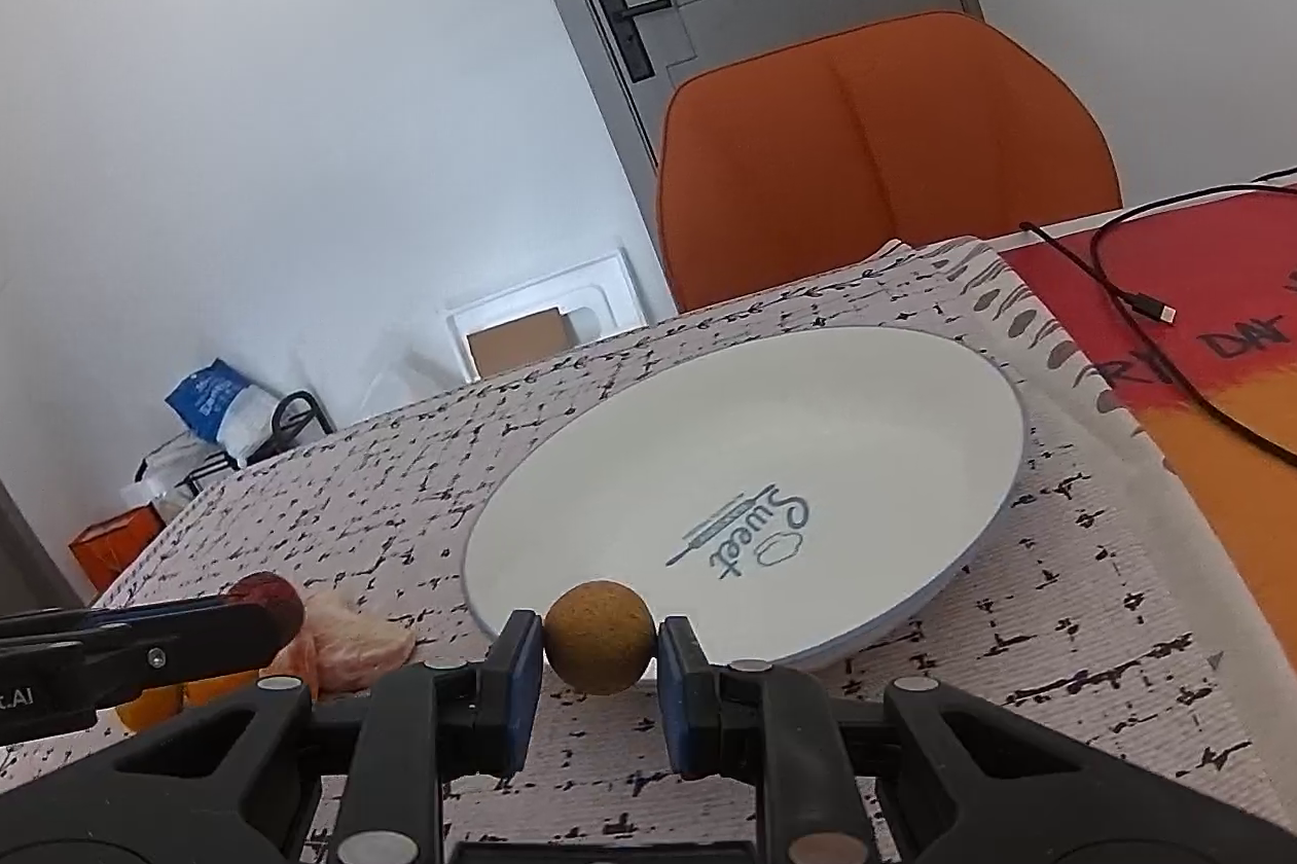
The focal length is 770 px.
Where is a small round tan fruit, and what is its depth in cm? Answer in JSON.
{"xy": [597, 628], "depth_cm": 12.6}
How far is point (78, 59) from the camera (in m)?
1.604
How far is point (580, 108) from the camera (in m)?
1.600
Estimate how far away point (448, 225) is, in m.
1.770
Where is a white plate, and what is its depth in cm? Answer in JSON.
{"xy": [791, 489], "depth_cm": 29.7}
